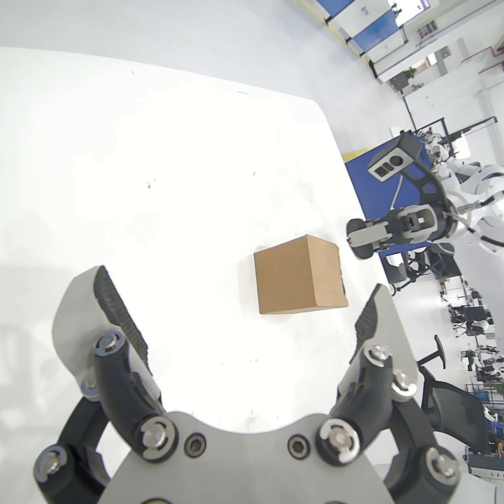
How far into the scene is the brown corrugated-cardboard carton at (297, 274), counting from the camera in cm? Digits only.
27.6
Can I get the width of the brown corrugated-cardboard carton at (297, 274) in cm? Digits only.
10.3
